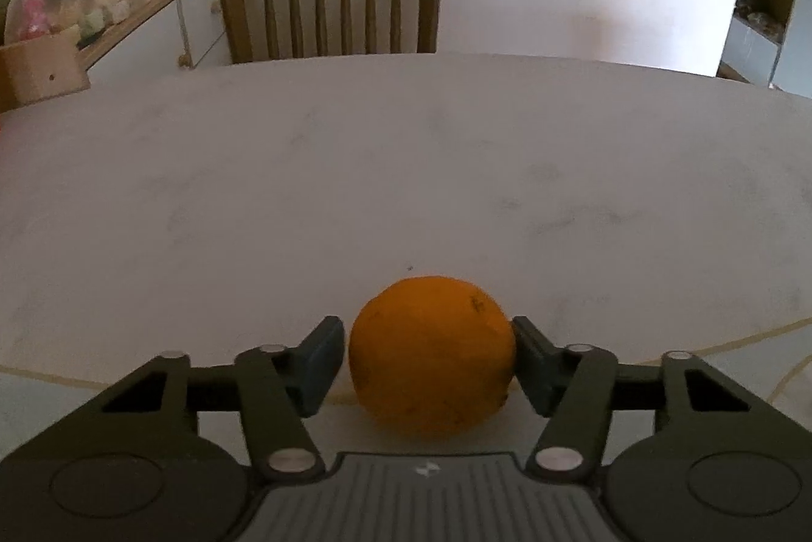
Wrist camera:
Q1. Can I get the width of the orange located at [432, 345]? Tell me briefly.
A1. My estimate is 4.8 cm.

